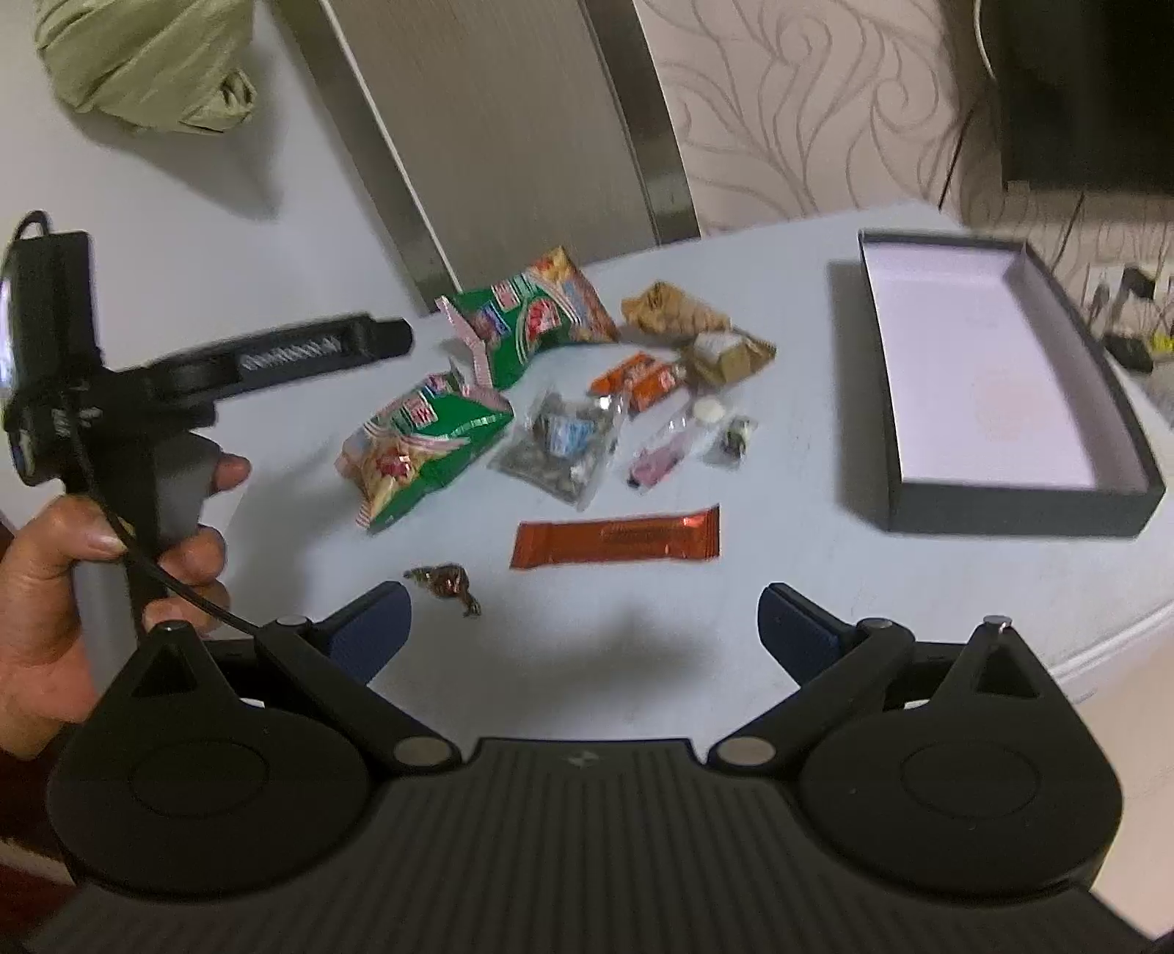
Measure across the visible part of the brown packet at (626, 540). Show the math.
Actual size ≈ 12.5 cm
Opposite edges: (514, 550), (719, 532)
Size in pixels = √((719 − 514)² + (550 − 532)²) = 206 px
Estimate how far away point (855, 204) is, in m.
0.65
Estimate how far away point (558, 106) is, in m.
0.55
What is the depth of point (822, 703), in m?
0.07
